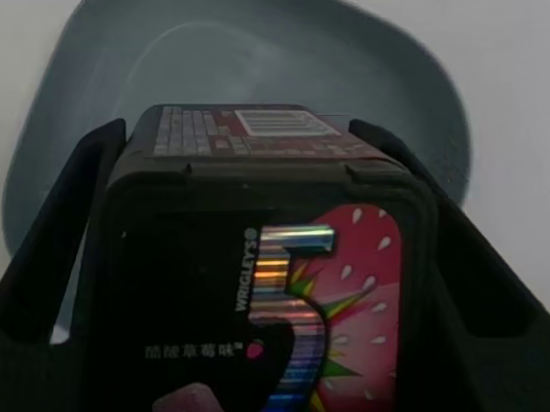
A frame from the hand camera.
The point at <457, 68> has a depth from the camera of 21.9 cm.
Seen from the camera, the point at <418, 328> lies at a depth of 9.7 cm.
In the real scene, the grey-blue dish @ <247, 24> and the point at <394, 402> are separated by 14.8 cm, point to point.
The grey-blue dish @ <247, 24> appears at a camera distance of 21.5 cm.
